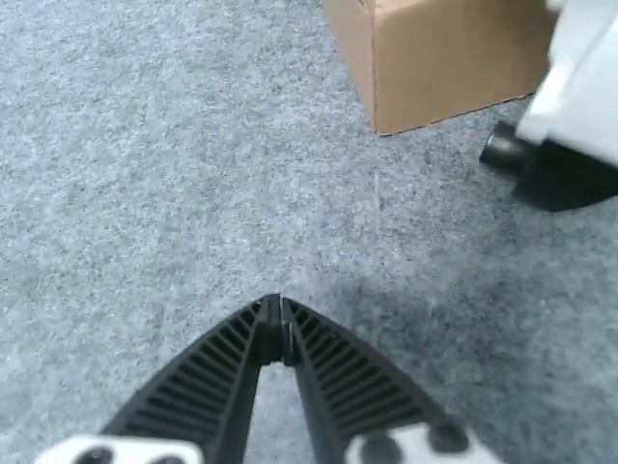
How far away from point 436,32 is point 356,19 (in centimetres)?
3.1

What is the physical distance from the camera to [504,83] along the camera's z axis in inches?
7.38

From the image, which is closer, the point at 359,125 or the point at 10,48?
the point at 359,125

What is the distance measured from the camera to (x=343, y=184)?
0.640 feet

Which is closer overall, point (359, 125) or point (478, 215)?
point (478, 215)

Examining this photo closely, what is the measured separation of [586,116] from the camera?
11.0cm

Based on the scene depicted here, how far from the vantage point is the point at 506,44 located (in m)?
0.168

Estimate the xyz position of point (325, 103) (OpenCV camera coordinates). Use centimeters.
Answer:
(0.9, -6.4, 21.6)

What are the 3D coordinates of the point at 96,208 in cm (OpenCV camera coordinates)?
(-10.2, -1.2, 21.2)

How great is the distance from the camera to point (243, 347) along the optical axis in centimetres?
10.5

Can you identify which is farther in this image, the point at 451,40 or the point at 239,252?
the point at 239,252

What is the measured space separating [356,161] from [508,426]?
4.69 inches

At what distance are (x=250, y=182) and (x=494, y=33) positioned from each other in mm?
116

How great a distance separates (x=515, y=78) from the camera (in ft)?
0.611

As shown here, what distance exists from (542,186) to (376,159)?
74 mm

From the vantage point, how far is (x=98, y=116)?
238mm

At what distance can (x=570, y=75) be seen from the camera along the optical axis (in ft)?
0.355
